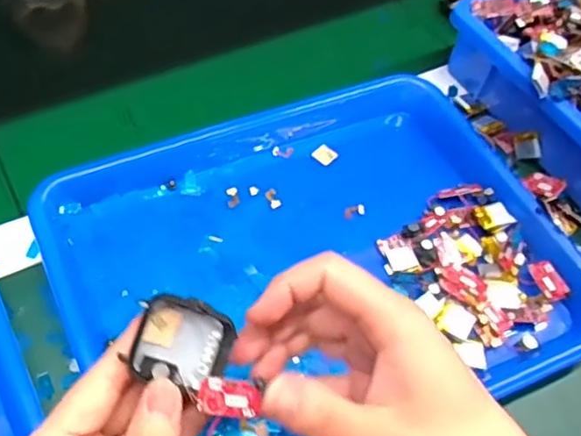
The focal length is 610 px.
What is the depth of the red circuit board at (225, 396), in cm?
26.1
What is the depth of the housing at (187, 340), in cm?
26.0
